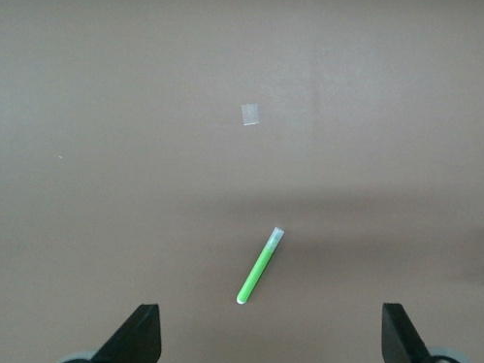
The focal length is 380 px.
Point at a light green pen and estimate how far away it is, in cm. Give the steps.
Position in the image: (260, 266)
Edge pixels: (239, 303), (279, 229)
Size in pixels = √((279 - 239)² + (303 - 229)²) = 84 px
Real size ≈ 13.4 cm
Distance = focal length × real size / size in pixels = 380 × 13.4 / 84 = 60.6 cm
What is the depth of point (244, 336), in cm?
59.7
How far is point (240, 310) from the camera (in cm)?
59.3
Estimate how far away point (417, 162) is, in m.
0.555
